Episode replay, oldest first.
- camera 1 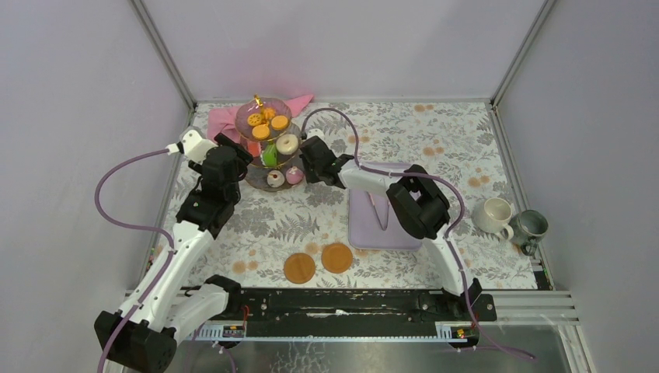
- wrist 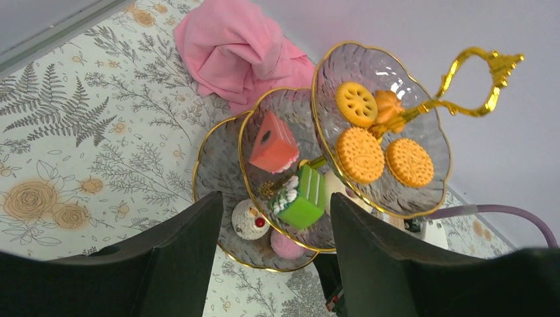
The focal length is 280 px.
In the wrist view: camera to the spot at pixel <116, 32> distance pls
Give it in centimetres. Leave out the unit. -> 40.7
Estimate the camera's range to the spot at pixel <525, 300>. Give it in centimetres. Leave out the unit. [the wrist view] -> 3.6
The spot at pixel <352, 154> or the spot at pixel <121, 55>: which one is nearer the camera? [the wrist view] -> spot at pixel <352, 154>
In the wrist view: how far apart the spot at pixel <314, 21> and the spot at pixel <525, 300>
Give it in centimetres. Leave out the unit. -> 58.3
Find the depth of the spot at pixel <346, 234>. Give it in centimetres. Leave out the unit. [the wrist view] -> 11.5
